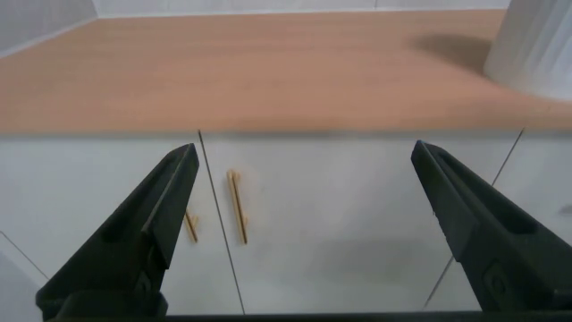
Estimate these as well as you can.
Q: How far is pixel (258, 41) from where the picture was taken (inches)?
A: Around 23.3 in.
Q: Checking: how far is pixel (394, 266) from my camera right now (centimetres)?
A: About 56.5 cm from the camera.
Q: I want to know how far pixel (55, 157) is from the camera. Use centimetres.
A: Pixel (55, 157) sits about 38.9 cm away.
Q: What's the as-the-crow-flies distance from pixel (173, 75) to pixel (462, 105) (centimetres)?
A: 41.3 cm
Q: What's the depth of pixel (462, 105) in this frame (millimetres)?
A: Roughly 355 mm.
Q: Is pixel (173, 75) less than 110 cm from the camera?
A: Yes.
